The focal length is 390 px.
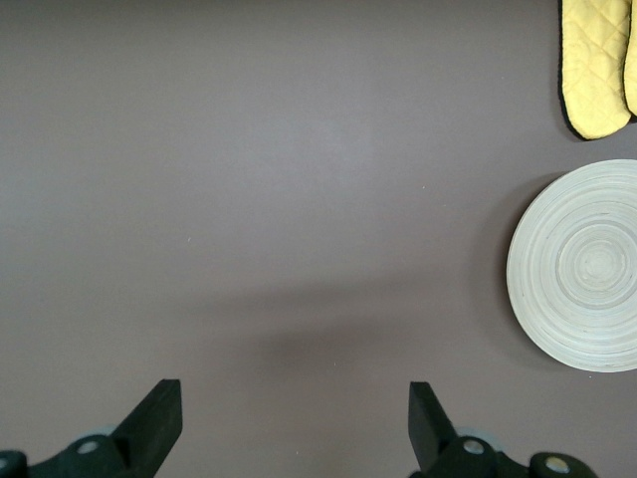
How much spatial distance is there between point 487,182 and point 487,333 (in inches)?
8.69

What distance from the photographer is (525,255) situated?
0.541 metres

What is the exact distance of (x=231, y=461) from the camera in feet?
1.914

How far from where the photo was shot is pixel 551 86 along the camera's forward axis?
53.8cm

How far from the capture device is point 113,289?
0.560 meters

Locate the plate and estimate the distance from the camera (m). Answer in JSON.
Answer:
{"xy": [582, 265], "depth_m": 0.548}

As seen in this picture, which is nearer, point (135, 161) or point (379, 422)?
point (135, 161)

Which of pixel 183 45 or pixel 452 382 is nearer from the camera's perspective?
pixel 183 45

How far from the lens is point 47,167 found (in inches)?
21.42

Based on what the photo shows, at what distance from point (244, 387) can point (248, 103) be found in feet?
1.355

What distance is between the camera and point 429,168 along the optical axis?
0.546 metres

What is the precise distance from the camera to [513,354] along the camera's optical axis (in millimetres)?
572

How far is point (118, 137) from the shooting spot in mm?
541

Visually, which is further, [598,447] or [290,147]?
[598,447]

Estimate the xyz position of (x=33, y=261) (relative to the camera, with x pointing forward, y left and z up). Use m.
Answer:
(0.556, 0.419, -0.026)

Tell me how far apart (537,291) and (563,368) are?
0.445 feet

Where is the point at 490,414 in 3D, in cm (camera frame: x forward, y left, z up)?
(58.0, -25.5, -25.9)

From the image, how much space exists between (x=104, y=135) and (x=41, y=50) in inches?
5.56
